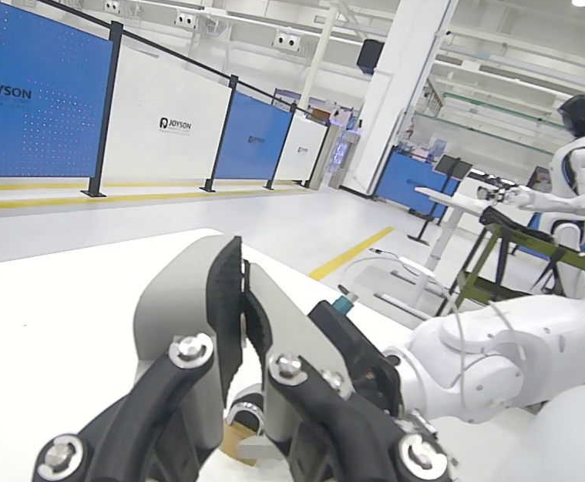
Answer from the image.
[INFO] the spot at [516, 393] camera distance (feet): 1.3
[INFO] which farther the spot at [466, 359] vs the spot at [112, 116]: spot at [112, 116]
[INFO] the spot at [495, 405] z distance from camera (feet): 1.2
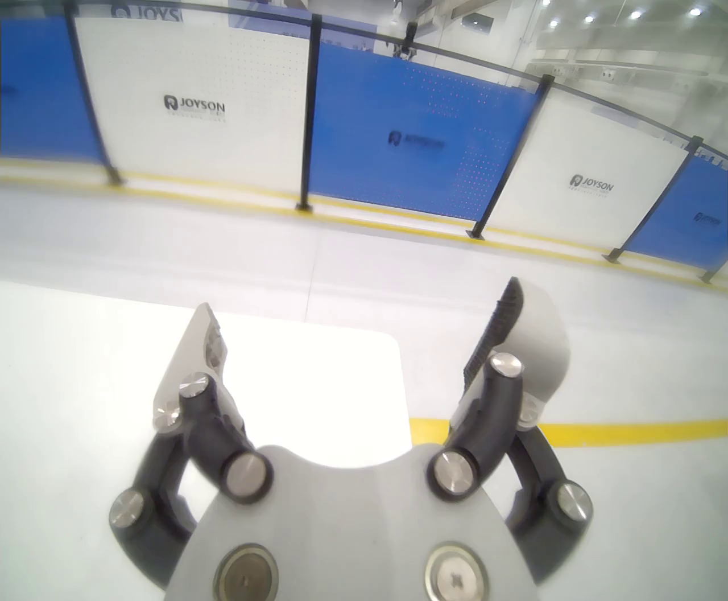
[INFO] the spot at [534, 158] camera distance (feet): 6.4
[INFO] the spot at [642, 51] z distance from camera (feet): 5.3
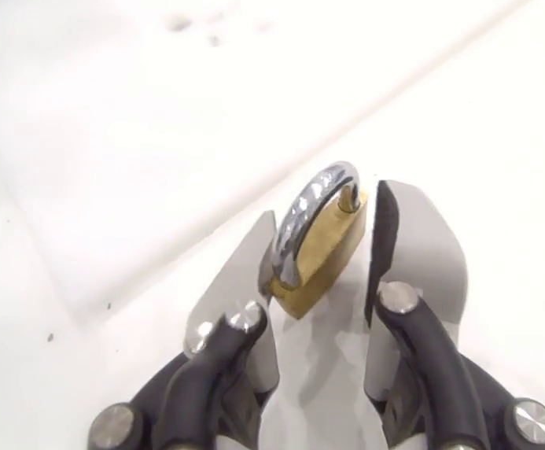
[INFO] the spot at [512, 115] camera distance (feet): 0.5
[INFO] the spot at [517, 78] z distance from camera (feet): 0.5
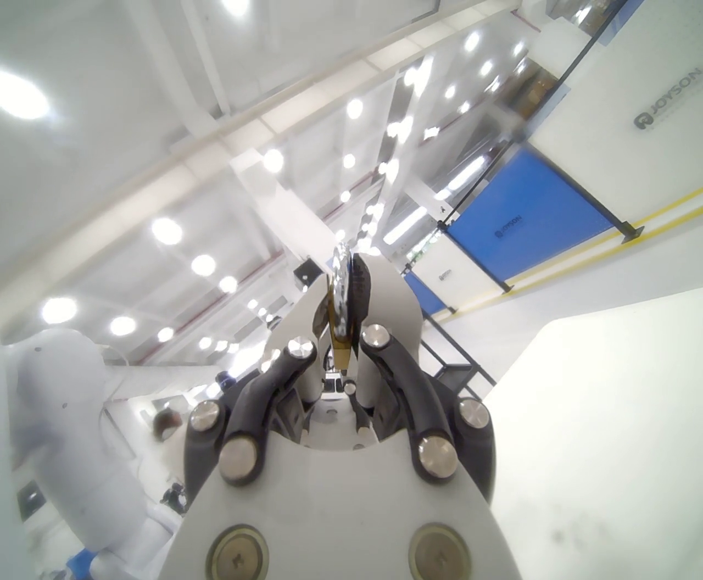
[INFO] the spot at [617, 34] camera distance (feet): 4.0
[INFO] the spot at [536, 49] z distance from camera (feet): 12.9
